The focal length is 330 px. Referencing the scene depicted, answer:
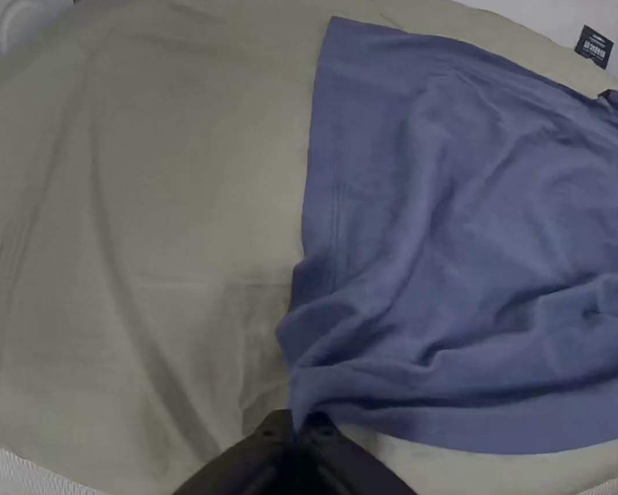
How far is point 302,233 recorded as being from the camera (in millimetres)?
183

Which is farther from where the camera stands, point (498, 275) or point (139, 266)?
point (498, 275)

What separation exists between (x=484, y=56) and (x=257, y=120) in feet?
1.084

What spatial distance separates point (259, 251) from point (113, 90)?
0.253 m

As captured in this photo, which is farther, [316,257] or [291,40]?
[291,40]

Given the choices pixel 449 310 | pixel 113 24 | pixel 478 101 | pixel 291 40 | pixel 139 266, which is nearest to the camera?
pixel 139 266

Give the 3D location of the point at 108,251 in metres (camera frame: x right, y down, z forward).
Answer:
(-0.114, 0.000, 0.164)

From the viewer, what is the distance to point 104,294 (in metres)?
0.151

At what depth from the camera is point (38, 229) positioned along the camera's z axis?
0.170 m

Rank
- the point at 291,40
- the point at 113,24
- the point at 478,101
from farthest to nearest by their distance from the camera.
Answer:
the point at 113,24, the point at 291,40, the point at 478,101

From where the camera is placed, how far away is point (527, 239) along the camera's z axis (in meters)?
0.197

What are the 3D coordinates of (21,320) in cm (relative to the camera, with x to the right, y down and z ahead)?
(-16.9, 3.8, 13.9)

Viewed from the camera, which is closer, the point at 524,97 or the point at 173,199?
the point at 173,199

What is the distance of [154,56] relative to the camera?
1.029 ft

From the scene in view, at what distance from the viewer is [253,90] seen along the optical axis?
0.866 feet

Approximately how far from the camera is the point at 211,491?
0.058m

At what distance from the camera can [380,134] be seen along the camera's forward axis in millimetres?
237

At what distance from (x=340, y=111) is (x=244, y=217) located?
131 millimetres

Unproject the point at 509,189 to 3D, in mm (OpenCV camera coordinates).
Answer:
(148, -46, 213)

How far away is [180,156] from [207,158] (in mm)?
20

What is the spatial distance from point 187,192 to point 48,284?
0.336 ft

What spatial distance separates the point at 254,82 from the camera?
273 millimetres

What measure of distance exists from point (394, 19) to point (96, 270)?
558 millimetres
